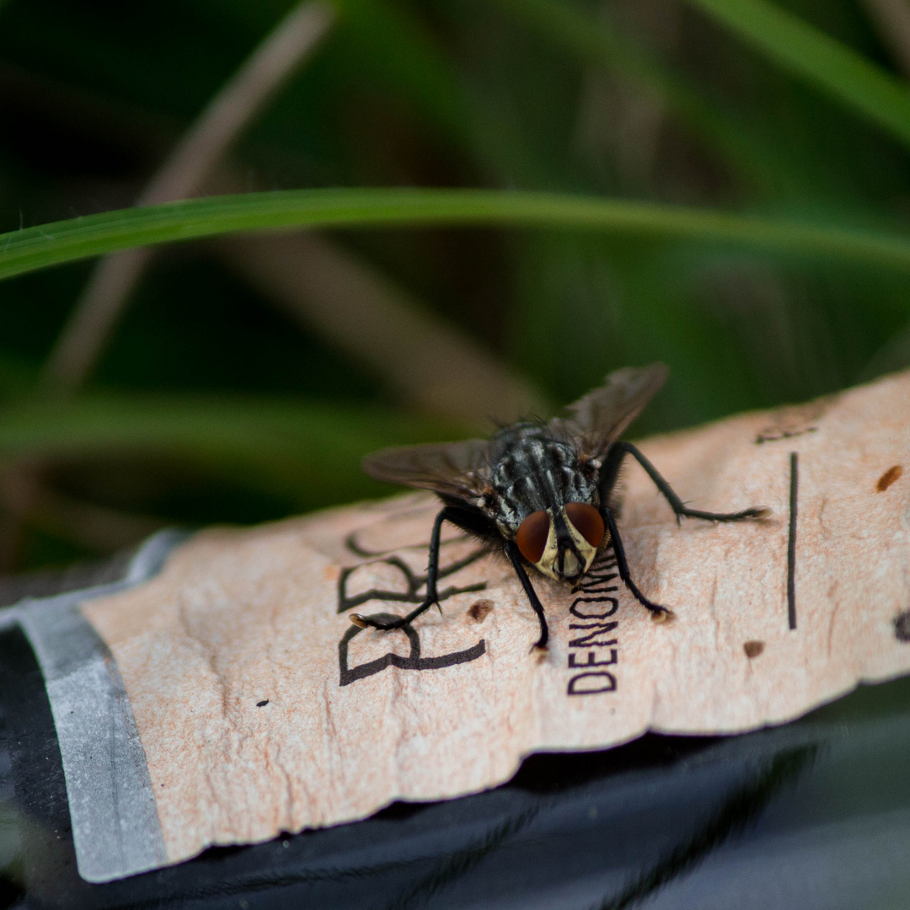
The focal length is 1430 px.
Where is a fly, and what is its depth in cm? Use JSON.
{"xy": [540, 490], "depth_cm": 5.1}
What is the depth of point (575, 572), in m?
0.048
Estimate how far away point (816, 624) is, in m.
0.042
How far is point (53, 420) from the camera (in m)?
0.074
